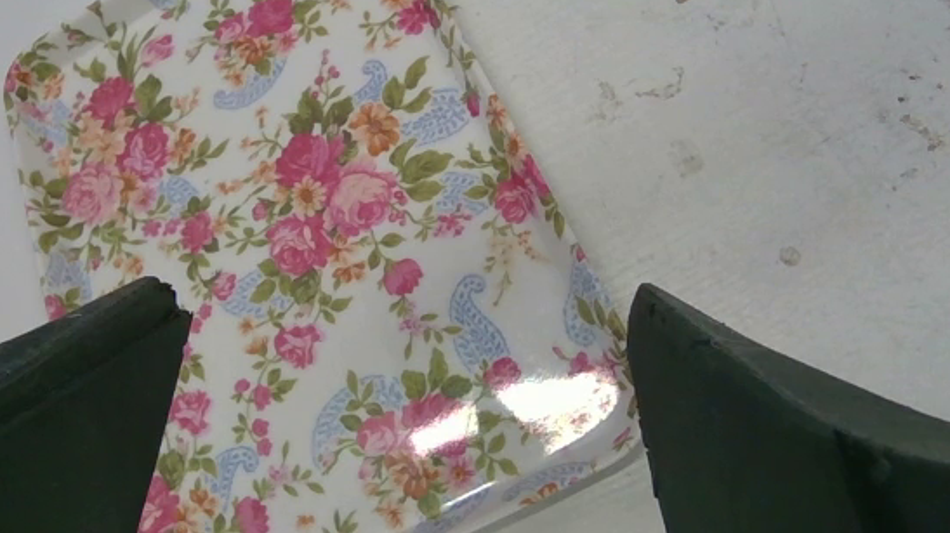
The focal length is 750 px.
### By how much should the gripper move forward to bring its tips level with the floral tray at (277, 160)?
Approx. 14.3 cm

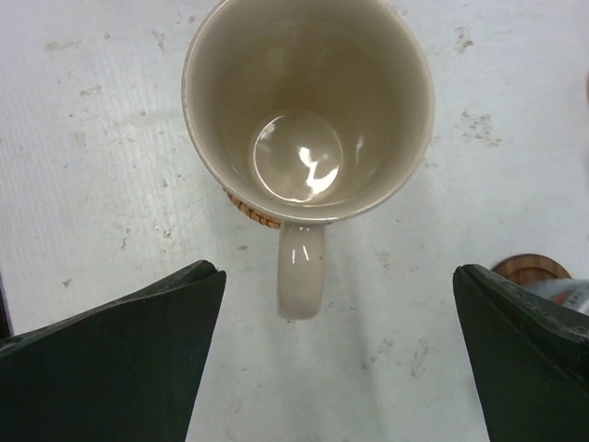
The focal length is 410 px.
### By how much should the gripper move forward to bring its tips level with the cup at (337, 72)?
Approx. 10.1 cm

